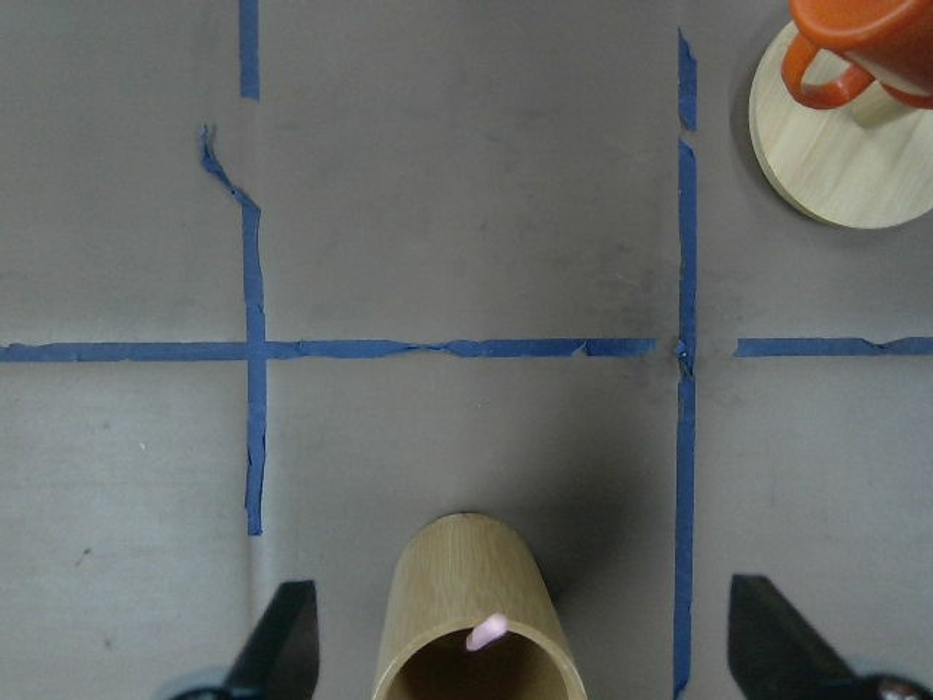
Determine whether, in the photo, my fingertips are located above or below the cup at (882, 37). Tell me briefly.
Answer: In the photo, the fingertips are below the cup at (882, 37).
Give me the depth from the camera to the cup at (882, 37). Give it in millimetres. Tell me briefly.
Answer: 223 mm or so.
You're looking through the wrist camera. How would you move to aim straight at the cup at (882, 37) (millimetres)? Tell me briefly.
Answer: Adjust 125 mm to the right and 157 mm up.
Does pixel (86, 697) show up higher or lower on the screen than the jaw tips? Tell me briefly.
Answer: In the image, pixel (86, 697) appears lower than the jaw tips.
